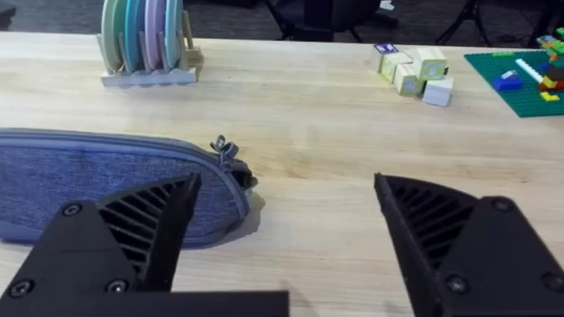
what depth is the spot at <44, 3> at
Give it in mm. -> 2934 mm
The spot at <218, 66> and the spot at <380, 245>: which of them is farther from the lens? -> the spot at <218, 66>
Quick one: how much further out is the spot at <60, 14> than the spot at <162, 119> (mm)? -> 2300 mm
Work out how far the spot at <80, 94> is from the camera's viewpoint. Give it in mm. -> 521 mm
